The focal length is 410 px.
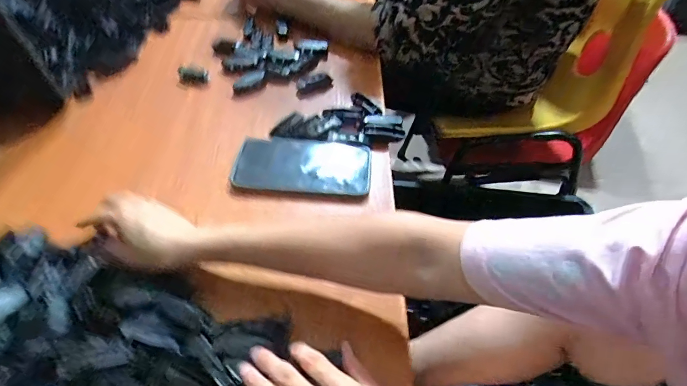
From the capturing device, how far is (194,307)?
0.375 m

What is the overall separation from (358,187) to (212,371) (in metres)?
0.250

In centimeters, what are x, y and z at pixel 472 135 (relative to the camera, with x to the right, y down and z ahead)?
(26.2, -11.7, 82.4)

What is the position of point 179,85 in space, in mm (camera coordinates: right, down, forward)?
(-242, -158, 599)

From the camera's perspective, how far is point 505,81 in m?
0.754

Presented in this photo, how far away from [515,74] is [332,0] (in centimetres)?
36.0

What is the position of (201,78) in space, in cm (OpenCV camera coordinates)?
(-20.9, -16.8, 59.8)

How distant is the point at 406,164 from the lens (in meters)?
1.307

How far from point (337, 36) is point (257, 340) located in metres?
0.499

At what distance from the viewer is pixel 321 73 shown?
1.997ft

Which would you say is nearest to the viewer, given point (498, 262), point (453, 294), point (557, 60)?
point (498, 262)

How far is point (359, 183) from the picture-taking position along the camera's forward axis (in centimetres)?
48.7

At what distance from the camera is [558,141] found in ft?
2.711

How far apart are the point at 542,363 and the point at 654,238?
0.888ft

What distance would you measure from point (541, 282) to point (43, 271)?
429 millimetres

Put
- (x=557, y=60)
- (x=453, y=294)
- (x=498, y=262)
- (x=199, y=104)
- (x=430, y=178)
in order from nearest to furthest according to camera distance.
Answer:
(x=498, y=262) → (x=453, y=294) → (x=199, y=104) → (x=557, y=60) → (x=430, y=178)

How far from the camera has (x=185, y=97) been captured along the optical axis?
1.928 feet

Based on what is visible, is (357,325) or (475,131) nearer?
(357,325)

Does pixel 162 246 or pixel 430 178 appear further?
pixel 430 178

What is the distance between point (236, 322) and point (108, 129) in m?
0.364

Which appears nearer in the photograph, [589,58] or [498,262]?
[498,262]

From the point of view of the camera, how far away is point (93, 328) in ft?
1.122

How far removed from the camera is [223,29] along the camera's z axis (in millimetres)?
700
